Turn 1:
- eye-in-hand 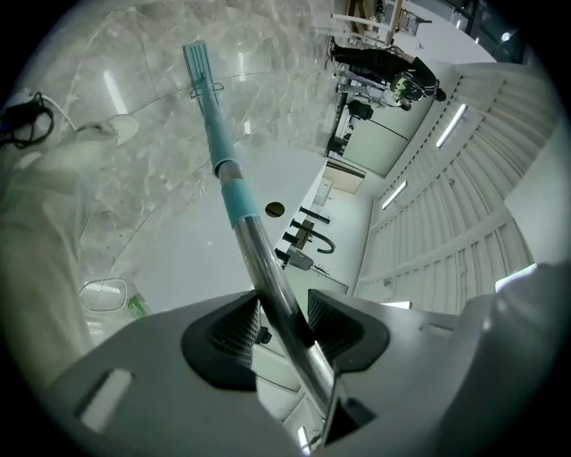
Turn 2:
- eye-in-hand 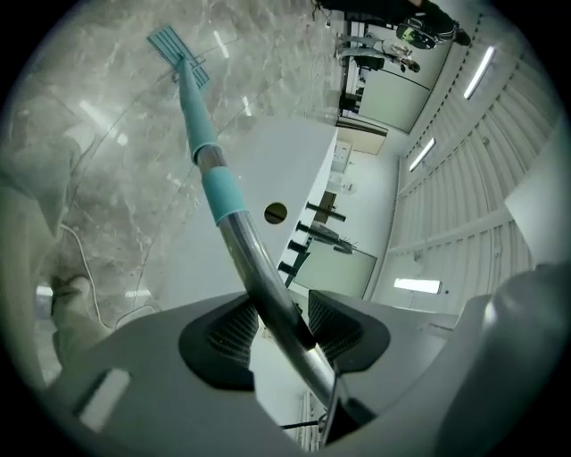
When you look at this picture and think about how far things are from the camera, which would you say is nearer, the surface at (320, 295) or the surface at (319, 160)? The surface at (320, 295)
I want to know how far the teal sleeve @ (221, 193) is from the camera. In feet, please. About 0.3 feet
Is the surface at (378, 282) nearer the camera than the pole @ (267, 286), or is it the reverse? The pole @ (267, 286)
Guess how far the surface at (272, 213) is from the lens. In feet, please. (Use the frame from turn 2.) About 2.0 feet
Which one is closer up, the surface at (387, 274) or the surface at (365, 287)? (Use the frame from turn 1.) The surface at (387, 274)
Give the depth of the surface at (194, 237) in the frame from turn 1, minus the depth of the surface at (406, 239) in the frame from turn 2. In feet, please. -6.9 feet
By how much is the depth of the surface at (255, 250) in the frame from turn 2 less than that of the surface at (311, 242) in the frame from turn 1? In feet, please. 13.1 feet
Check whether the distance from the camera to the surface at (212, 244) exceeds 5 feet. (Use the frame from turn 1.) No
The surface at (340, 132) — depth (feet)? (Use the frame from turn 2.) About 12.5 feet
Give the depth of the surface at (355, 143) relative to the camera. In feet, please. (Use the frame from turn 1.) About 13.6 feet
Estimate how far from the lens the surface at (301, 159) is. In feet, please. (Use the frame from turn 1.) About 3.2 feet
